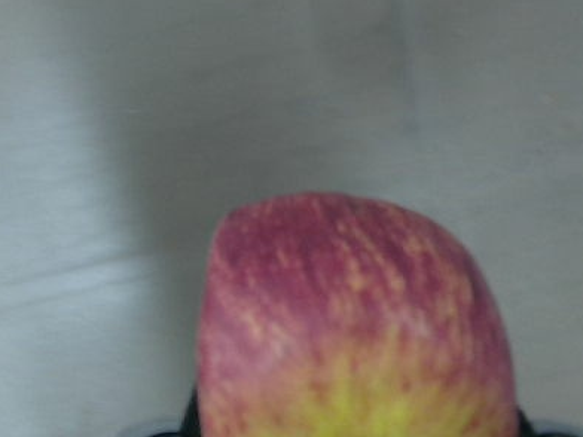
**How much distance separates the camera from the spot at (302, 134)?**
27.3 centimetres.

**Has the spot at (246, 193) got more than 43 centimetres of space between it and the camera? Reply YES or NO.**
NO

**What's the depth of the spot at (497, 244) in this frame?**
28.8 centimetres, roughly.

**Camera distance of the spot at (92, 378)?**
Approximately 30.7 centimetres.

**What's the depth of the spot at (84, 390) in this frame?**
30.9 centimetres, roughly.

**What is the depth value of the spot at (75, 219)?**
Approximately 28.4 centimetres.

